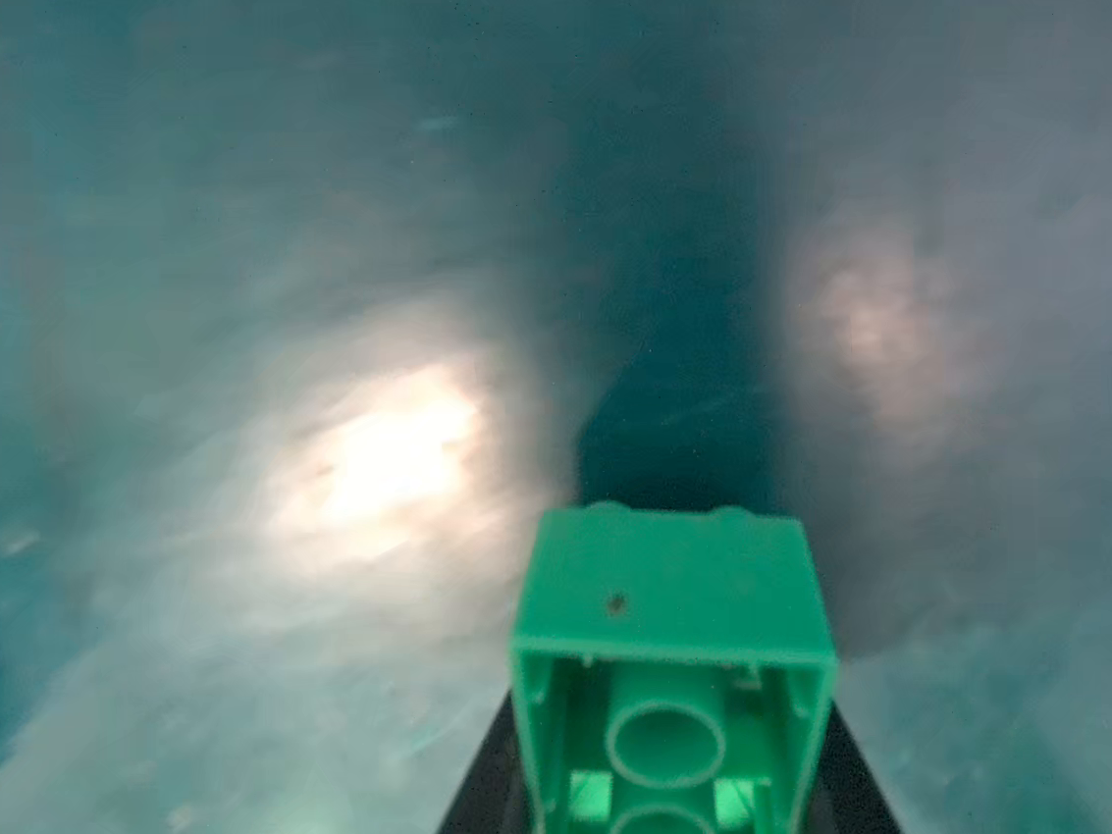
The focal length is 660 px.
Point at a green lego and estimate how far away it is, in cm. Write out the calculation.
Pixel: (671, 600)
Edge pixels: (517, 733), (823, 733)
Apparent size = 823 - 517 = 306 px
True size ~ 2.9 cm
Depth = focal length * true size / apparent size = 660 * 2.9 / 306 = 6.3 cm
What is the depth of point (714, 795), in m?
0.073
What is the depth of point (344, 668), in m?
0.103
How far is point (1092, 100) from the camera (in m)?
0.070
